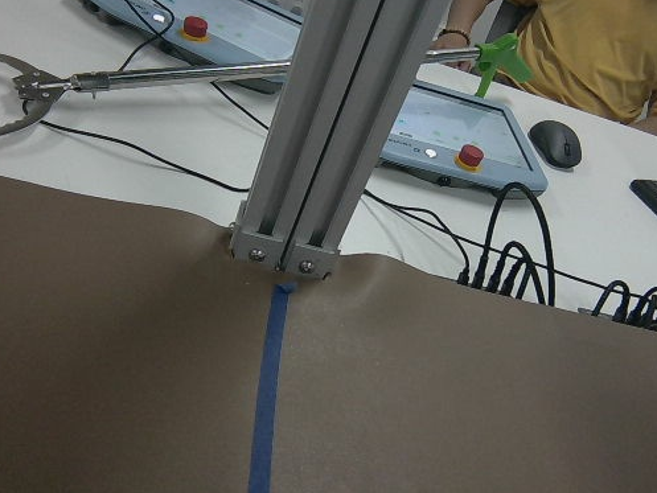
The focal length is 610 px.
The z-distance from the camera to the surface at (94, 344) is 319 mm.
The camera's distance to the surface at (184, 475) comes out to 285 mm.
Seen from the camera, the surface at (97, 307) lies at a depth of 337 mm.
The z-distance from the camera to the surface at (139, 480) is 277 mm.
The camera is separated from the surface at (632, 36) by 1235 mm.
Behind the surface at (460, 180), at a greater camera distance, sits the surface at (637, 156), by 306 mm.
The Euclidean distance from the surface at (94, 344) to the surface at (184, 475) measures 83 mm.
